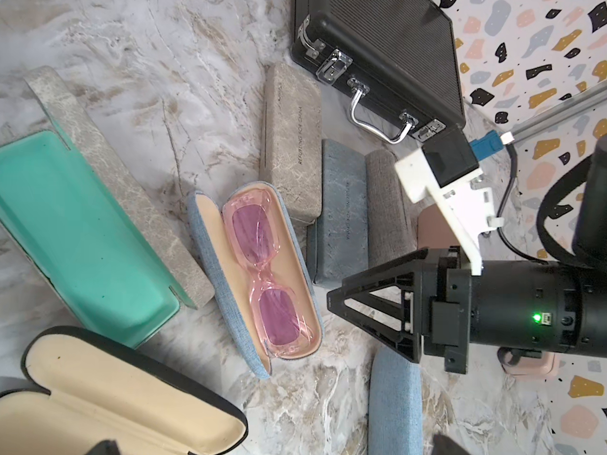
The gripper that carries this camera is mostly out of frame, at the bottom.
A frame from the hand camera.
range to the teal case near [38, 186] from gripper tips: 9.8 in
